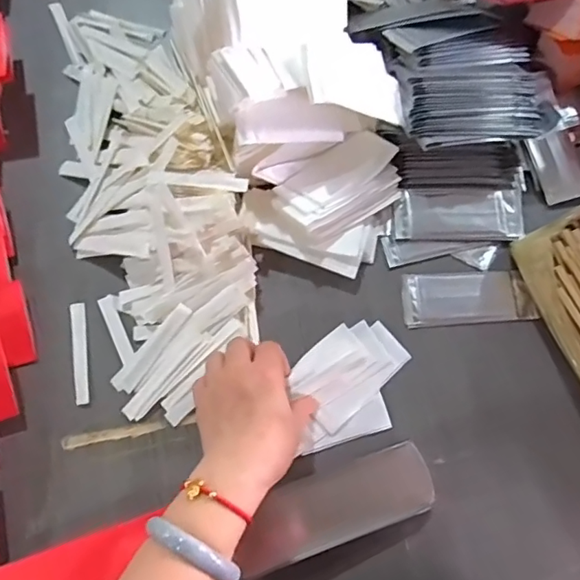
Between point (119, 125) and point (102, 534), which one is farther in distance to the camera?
point (119, 125)

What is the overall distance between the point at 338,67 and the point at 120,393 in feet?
1.11

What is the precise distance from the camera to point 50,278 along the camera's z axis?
0.49 m

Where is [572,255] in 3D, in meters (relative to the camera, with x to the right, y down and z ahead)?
(0.238, -0.029, 0.440)

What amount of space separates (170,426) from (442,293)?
27.2 centimetres

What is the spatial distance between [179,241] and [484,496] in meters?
0.33

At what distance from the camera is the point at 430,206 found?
1.647ft

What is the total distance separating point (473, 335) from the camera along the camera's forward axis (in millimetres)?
478

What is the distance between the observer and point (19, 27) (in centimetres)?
56.8

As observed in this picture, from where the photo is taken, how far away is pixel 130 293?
0.48m

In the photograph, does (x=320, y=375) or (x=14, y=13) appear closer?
(x=320, y=375)

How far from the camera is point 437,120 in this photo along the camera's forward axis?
470 mm

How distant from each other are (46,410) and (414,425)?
0.32 meters

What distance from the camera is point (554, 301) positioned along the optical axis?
17.20 inches

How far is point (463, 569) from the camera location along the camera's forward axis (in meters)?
0.41

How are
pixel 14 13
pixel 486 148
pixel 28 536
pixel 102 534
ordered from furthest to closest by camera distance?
pixel 14 13, pixel 486 148, pixel 28 536, pixel 102 534

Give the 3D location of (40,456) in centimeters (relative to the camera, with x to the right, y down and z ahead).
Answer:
(-21.1, 14.1, 44.2)

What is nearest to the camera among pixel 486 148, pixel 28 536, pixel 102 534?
pixel 102 534

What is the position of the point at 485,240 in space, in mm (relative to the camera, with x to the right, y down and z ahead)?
(187, -48, 497)

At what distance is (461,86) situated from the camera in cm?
47.8

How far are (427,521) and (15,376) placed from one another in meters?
0.37

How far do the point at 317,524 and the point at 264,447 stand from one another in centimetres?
47.4
